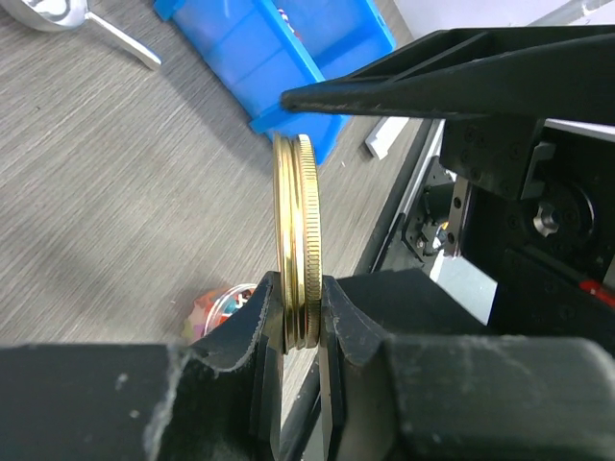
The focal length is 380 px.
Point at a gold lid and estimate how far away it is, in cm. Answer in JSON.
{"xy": [295, 178], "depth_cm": 11.2}
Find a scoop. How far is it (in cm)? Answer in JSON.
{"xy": [48, 19], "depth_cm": 26.2}
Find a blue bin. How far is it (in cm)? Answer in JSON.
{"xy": [242, 37], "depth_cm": 32.9}
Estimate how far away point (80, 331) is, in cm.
27.5
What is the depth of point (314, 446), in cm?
41.0
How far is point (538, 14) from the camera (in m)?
0.633
